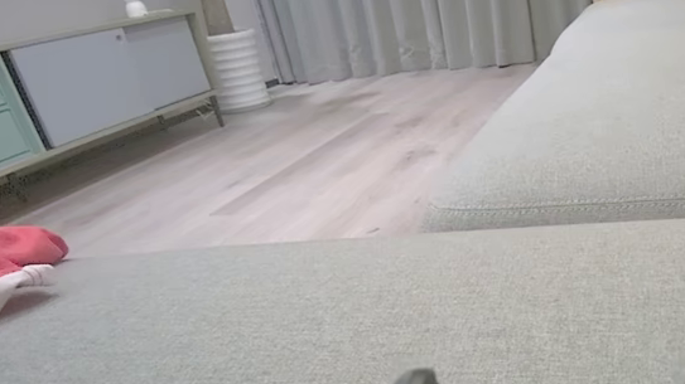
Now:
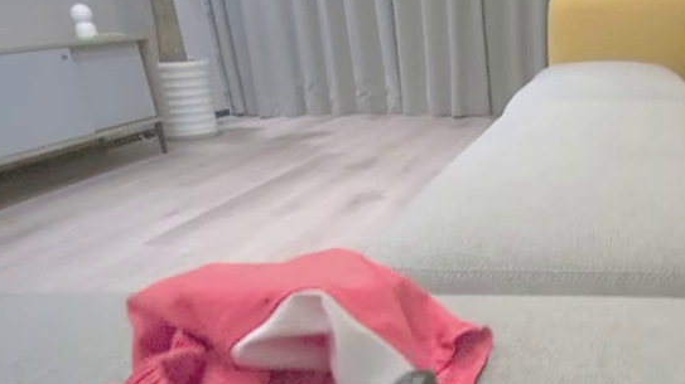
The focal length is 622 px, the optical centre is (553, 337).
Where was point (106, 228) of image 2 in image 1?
[175, 202]
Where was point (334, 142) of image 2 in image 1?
[382, 102]
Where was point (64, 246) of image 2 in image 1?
[138, 221]
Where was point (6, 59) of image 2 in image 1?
[66, 44]
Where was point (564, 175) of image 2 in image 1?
[623, 104]
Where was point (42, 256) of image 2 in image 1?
[119, 232]
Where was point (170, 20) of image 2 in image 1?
out of view
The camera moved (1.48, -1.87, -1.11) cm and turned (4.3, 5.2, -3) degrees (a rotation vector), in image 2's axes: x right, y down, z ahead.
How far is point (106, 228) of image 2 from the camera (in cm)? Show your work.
Match in image 1: (175, 202)
Lens distortion: too large to triangulate
Depth by eye ≈ 187.0 cm
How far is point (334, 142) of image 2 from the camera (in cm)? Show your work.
Match in image 1: (382, 102)
Lens distortion: small
Corrected for the turn = (382, 102) rotated by (-4.3, -5.2, 3) degrees = (336, 138)
Disparity in y = 138 - 142 = -4 px, too small to triangulate
Depth by eye ≈ 302.0 cm
